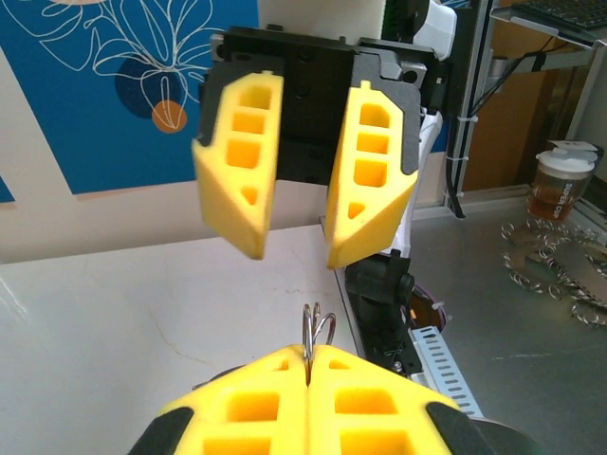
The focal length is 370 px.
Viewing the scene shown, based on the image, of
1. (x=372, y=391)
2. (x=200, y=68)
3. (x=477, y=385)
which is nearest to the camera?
(x=372, y=391)

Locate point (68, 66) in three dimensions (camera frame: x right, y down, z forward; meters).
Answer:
(-0.392, -0.267, 0.614)

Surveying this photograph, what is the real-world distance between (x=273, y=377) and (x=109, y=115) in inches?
28.38

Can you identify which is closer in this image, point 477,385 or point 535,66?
point 477,385

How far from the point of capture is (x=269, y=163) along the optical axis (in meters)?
0.113

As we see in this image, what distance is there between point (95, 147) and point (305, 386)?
2.480 ft

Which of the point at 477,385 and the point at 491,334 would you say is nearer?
the point at 477,385

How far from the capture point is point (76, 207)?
756mm

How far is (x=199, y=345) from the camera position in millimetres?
573

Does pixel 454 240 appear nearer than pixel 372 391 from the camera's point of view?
No

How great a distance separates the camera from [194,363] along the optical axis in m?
0.547

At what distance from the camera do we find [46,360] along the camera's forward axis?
0.569 m

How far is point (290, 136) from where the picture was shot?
0.168 meters

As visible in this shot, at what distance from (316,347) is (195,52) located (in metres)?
0.651

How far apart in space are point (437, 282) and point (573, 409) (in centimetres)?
25.2

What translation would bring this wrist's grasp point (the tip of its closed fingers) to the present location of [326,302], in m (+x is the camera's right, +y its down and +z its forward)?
(0.036, 0.093, 0.534)

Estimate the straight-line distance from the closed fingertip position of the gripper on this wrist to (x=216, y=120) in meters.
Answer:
0.078

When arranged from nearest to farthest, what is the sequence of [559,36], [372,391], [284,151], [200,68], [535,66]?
1. [372,391]
2. [284,151]
3. [559,36]
4. [200,68]
5. [535,66]

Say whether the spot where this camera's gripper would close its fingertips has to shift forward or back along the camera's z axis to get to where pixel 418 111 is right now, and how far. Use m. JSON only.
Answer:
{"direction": "forward", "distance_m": 0.033}

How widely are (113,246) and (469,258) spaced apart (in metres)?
0.739

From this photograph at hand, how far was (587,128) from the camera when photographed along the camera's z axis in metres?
0.964

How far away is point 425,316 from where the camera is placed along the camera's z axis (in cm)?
58.8

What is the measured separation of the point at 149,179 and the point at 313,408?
0.754m

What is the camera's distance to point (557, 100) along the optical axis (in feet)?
3.164

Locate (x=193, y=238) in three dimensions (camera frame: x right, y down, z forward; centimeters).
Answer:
(-24.8, 2.6, 83.3)

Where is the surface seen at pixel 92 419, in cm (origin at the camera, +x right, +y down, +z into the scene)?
(-27.9, 25.4, 48.7)

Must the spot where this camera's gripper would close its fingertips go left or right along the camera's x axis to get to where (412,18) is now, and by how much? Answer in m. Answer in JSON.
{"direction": "right", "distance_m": 0.072}
